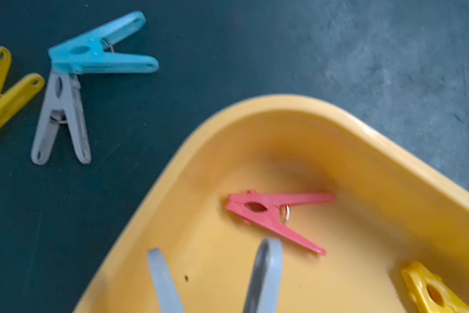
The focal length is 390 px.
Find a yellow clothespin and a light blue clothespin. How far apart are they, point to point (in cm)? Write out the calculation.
Yellow clothespin: pixel (439, 305), depth ≈ 19.5 cm
Light blue clothespin: pixel (85, 55), depth ≈ 20.9 cm
Gap across the image ≈ 22.0 cm
Depth gap = 20.9 − 19.5 = 1.4 cm
Straight-line distance = √(gap across the image² + depth gap²) = √(22.0² + 1.4²) = 22.0 cm
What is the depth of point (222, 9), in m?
0.223
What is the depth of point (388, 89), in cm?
21.3
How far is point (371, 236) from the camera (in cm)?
20.4
